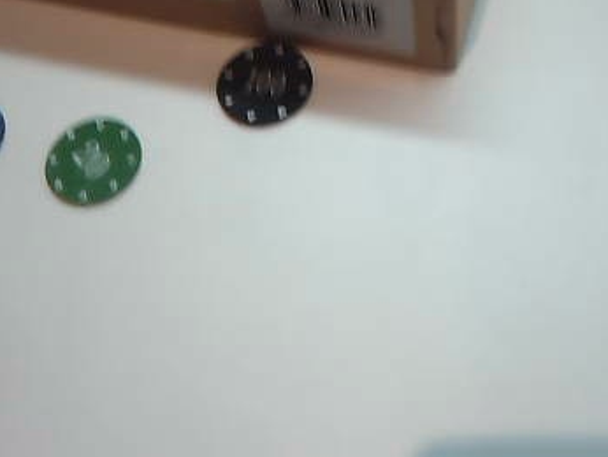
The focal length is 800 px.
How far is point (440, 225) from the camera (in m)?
0.282
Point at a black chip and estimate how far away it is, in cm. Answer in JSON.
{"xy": [264, 83], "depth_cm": 31.8}
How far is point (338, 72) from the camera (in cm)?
31.6
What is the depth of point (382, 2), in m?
0.282
